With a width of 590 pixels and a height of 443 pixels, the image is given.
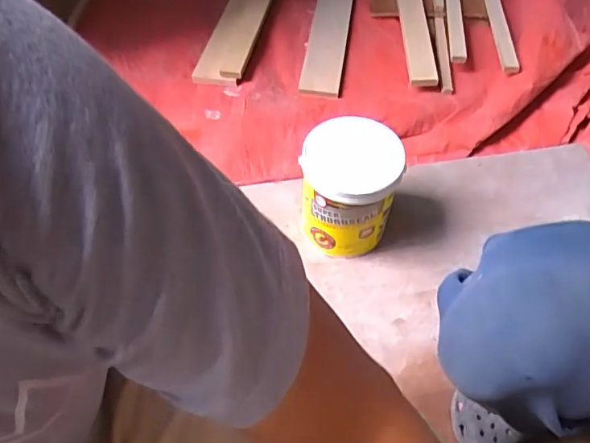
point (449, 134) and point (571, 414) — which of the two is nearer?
point (571, 414)

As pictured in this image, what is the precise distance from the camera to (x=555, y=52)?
1.262m

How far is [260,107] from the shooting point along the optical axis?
118.6 cm

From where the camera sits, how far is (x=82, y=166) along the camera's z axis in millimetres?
154

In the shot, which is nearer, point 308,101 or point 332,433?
point 332,433

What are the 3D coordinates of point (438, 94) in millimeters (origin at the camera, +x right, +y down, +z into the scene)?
(343, -304, 1202)

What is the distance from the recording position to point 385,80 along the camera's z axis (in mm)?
1250

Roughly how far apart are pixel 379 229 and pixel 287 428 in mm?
664

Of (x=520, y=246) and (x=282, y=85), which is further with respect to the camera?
(x=282, y=85)

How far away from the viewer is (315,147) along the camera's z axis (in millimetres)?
847

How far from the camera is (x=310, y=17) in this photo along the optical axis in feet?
4.586

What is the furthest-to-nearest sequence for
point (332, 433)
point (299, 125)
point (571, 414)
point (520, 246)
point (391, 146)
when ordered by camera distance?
1. point (299, 125)
2. point (391, 146)
3. point (520, 246)
4. point (571, 414)
5. point (332, 433)

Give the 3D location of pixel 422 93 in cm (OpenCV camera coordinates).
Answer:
(30.7, -30.6, 120.4)

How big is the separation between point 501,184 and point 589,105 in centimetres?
31.6

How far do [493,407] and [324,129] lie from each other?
1.745 feet

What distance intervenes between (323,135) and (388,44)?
0.617m

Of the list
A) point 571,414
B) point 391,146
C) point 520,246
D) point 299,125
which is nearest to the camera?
point 571,414

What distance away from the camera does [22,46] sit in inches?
5.70

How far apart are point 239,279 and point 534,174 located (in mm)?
1063

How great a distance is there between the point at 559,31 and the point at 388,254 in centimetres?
82.7

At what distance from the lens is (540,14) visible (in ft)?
4.408

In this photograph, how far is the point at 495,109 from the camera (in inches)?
45.81

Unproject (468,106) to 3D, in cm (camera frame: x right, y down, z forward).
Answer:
(41.0, -27.0, 118.2)
